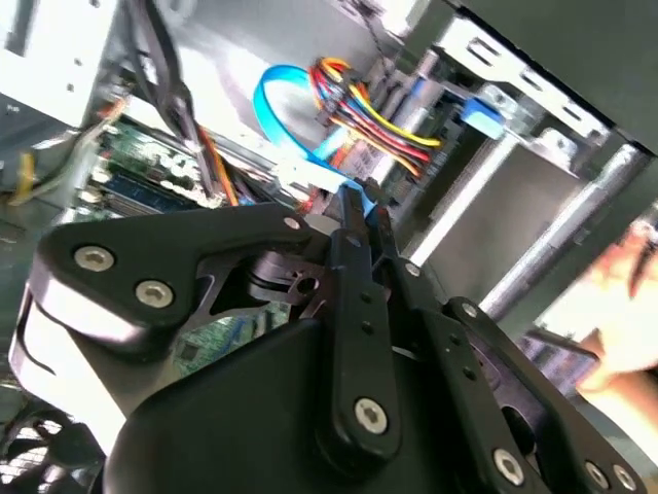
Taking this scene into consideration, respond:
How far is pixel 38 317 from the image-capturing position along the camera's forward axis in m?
0.069

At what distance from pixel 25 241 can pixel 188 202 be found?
0.114 m

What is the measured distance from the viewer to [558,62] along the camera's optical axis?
0.142 m

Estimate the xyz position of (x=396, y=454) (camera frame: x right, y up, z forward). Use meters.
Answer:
(0.010, -0.031, 0.060)

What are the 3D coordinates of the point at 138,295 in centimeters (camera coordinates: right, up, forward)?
(-3.2, -0.9, 6.8)

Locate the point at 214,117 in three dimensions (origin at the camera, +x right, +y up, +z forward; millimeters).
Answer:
(-86, 97, 309)

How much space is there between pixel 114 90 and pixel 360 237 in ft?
0.683

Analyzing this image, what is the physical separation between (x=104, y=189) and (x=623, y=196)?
311mm

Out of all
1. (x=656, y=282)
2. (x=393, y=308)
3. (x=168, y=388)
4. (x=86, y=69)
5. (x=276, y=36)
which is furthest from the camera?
(x=656, y=282)

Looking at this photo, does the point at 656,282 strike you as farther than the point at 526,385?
Yes

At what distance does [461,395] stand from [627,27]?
0.469 feet

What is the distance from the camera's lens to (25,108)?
0.178 metres

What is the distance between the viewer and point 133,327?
0.211 feet

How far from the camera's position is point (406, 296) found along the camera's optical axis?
0.110 meters

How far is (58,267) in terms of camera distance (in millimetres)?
65

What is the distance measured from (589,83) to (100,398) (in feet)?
0.577

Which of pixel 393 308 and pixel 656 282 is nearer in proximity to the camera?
pixel 393 308

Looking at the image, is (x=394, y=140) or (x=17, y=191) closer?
(x=394, y=140)

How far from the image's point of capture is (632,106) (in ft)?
0.497

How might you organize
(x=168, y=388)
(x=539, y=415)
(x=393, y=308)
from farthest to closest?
1. (x=393, y=308)
2. (x=539, y=415)
3. (x=168, y=388)

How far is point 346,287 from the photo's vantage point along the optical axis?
3.65 inches

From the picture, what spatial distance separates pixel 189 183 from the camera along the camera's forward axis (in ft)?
1.007

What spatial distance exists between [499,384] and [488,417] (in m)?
0.033
